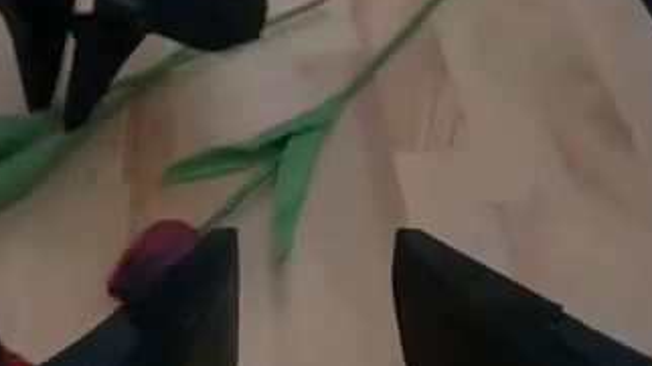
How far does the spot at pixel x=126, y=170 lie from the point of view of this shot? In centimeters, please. 34 centimeters
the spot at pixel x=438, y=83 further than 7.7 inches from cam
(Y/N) Y
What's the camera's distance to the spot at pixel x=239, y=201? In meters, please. 0.33 meters
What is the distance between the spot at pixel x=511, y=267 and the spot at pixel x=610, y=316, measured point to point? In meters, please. 0.05 meters
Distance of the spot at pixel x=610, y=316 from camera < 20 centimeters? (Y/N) N
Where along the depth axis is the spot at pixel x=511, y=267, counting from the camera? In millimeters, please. 332 millimeters
